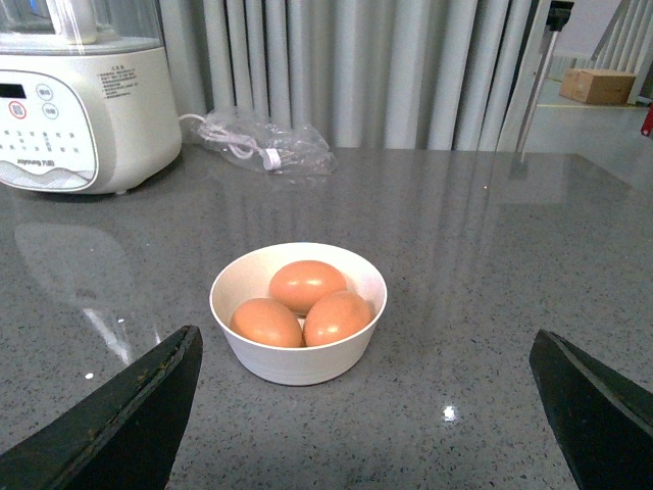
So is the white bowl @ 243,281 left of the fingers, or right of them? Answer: left
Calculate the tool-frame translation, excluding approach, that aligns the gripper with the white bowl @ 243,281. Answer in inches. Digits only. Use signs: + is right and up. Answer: [-3, -4]
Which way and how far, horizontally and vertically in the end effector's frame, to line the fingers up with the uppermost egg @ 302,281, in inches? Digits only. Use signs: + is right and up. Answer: [-1, -4]
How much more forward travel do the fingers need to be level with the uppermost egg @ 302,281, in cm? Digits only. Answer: 17
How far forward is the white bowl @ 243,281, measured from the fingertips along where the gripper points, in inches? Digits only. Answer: 7
